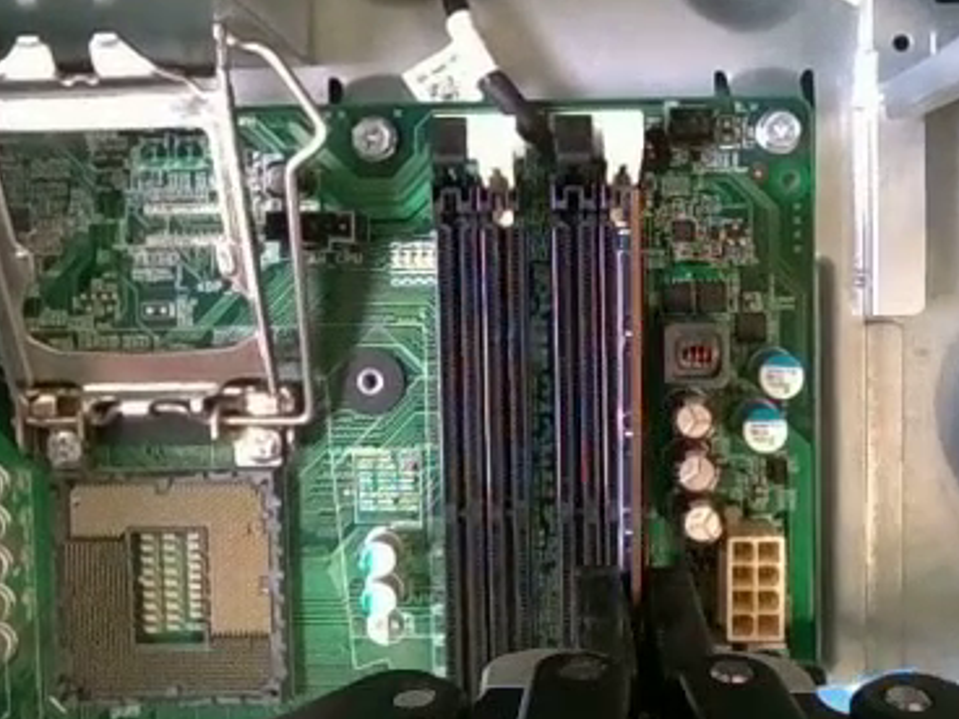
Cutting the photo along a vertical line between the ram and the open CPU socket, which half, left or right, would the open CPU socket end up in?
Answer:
Left
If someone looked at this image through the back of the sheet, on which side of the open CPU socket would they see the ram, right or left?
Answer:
Left
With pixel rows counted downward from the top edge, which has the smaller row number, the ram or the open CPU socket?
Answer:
The ram
